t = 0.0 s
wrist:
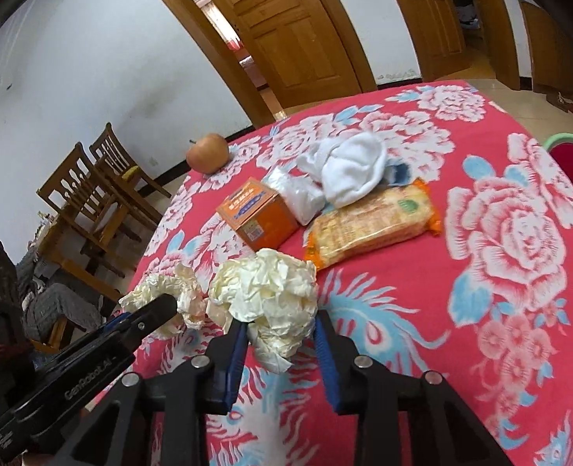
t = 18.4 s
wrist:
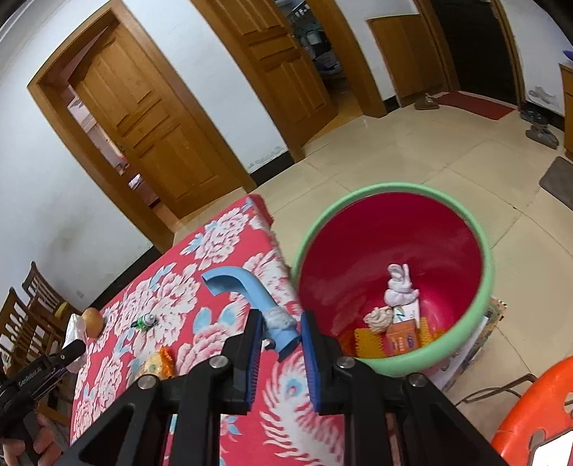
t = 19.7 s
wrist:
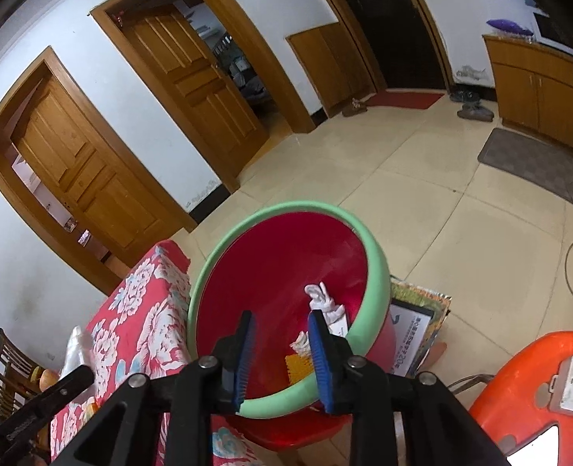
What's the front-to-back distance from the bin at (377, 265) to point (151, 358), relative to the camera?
0.029m

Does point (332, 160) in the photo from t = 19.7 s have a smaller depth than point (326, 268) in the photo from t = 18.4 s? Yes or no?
no

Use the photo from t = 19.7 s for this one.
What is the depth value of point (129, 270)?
1.979m

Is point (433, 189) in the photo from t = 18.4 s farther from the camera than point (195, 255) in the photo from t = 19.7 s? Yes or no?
no

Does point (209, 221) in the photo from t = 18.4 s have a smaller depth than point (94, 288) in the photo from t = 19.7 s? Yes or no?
yes

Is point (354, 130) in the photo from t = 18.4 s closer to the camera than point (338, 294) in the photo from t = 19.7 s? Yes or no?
no

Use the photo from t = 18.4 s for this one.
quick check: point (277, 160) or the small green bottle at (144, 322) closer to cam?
the small green bottle at (144, 322)

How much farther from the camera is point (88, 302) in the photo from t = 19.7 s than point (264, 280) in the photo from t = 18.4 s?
1.164m

